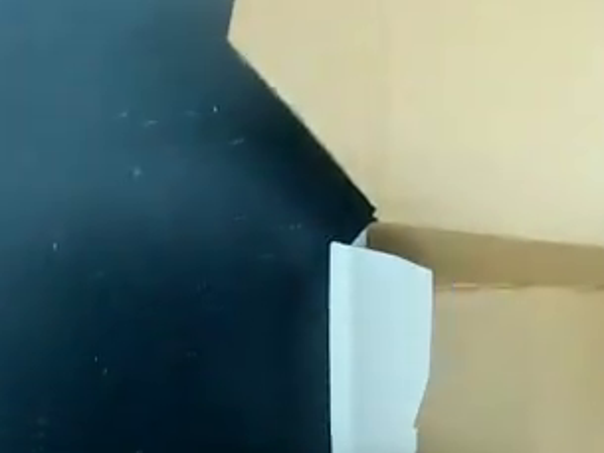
- Estimate the distance from the camera to the point at 111,264.
- 12.6 cm
- How far away does the point at 284,361 sit from the point where this was shot?
- 12.0 cm
- How far does the camera sit from the point at 230,84?
- 14.8 cm
- In this picture, how far from the camera is the point at 234,374?
- 11.8 cm
- Please tell me the depth of the point at 60,109 as seen from the camera.
- 14.3 cm
